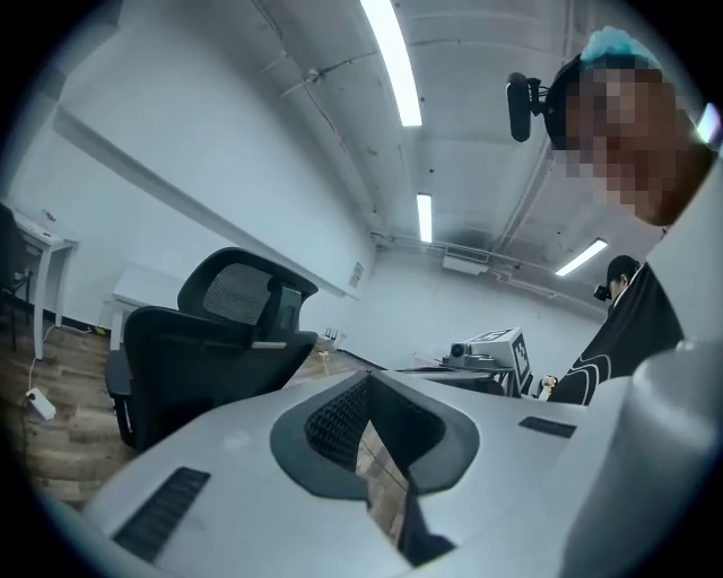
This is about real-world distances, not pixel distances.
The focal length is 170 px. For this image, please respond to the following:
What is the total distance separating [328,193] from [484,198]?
7.913ft

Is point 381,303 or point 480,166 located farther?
point 381,303

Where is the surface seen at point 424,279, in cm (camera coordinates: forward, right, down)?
(387.0, 140.4, -18.3)

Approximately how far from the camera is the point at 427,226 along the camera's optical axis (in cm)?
251.9

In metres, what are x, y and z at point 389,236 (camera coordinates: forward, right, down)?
(3.751, 0.564, -1.152)

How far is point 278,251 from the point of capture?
6.452ft

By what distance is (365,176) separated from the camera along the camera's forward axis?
2.392 meters

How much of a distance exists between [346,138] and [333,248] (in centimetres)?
171.6

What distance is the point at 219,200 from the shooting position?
1.198 m

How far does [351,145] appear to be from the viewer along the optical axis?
1915 mm

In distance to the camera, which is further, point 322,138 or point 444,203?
point 444,203

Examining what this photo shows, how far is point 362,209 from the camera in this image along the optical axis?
318.1 centimetres

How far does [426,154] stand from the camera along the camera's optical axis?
6.128ft

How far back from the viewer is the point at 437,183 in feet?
7.420

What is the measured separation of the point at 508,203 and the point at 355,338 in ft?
13.228

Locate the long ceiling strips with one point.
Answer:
(390, 57)

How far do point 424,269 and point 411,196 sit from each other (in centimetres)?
179.1

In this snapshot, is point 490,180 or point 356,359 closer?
point 490,180
